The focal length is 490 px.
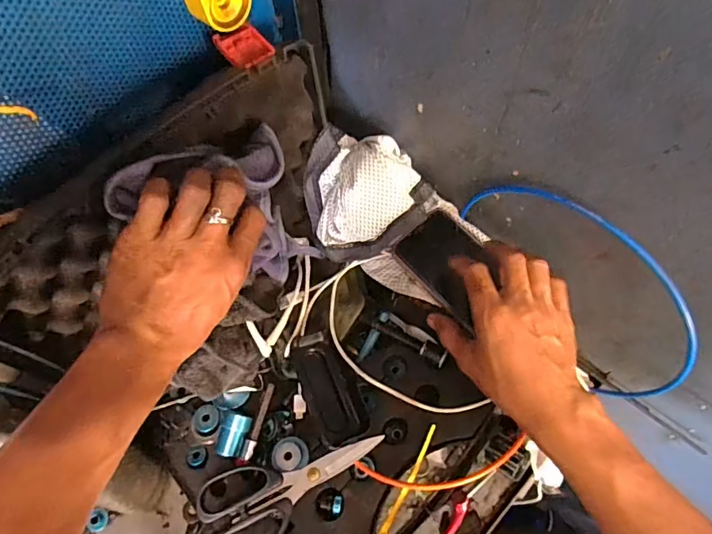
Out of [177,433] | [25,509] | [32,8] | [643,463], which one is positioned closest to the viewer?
[25,509]

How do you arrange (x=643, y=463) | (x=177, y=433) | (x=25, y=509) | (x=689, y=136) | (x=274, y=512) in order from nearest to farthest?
(x=25, y=509) → (x=689, y=136) → (x=643, y=463) → (x=274, y=512) → (x=177, y=433)

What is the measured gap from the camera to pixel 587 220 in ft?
1.249

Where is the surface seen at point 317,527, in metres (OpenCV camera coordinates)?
(-0.035, 0.239, 0.445)

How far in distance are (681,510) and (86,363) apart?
0.411 metres

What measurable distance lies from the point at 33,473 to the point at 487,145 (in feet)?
1.260

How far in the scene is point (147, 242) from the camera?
1.072 ft

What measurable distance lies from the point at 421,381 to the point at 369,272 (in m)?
0.128

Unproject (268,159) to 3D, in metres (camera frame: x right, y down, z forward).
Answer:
(-0.071, -0.088, 0.398)

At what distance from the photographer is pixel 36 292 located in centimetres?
36.4

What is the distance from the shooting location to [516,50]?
12.89 inches

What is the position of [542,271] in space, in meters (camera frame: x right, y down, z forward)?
(0.160, 0.004, 0.415)

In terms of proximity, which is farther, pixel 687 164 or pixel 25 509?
pixel 687 164

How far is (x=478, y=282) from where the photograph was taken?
1.343 ft

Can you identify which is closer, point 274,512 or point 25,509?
point 25,509

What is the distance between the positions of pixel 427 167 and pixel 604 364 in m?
0.288

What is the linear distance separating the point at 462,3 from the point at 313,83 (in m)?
0.160

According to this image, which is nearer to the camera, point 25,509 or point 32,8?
point 25,509

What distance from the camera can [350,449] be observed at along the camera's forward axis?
45.5 centimetres

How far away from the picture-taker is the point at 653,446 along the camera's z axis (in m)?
0.559

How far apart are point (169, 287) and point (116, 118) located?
156 millimetres

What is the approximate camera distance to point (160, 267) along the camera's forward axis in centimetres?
32.9

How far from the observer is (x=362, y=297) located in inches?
20.64
